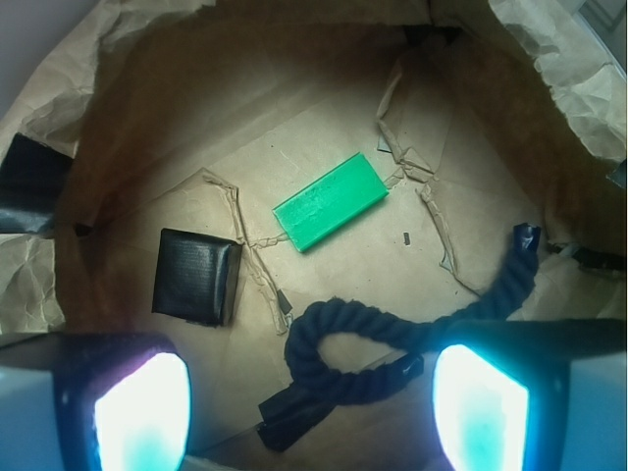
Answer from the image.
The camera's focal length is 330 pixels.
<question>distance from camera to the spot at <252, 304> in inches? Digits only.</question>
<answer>7.7</answer>
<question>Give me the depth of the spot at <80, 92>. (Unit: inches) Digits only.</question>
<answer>4.8</answer>
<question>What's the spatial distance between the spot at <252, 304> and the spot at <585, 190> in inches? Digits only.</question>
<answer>7.4</answer>
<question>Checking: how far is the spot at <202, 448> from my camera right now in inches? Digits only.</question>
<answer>7.5</answer>
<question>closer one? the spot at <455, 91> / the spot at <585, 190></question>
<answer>spot at <585, 190></answer>
